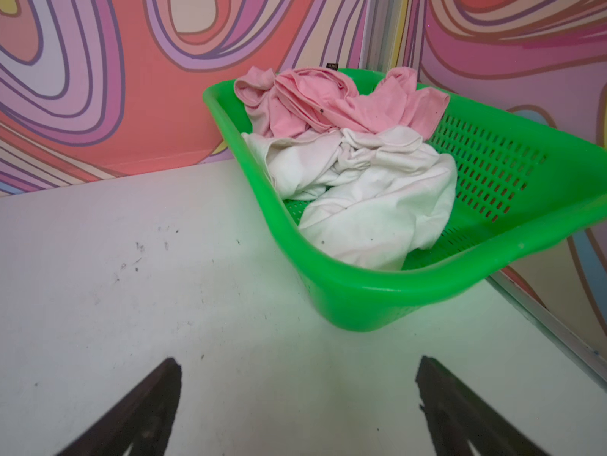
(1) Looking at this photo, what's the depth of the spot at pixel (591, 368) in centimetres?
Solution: 18.2cm
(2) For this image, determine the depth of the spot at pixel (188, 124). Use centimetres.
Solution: 38.4cm
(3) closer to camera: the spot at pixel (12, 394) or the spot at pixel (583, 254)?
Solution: The spot at pixel (12, 394)
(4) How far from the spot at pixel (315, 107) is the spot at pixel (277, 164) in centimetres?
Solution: 10.3cm
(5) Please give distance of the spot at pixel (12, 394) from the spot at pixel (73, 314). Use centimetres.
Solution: 5.5cm
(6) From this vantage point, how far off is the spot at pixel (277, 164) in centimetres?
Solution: 24.8cm
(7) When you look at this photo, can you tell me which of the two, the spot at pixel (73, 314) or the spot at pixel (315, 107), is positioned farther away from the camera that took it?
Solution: The spot at pixel (315, 107)
